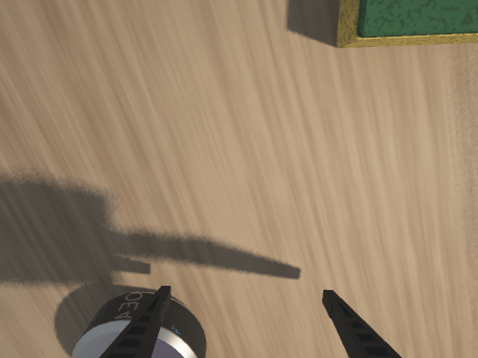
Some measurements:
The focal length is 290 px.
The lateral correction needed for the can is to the left.
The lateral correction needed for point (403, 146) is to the right.
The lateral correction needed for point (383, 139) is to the right.
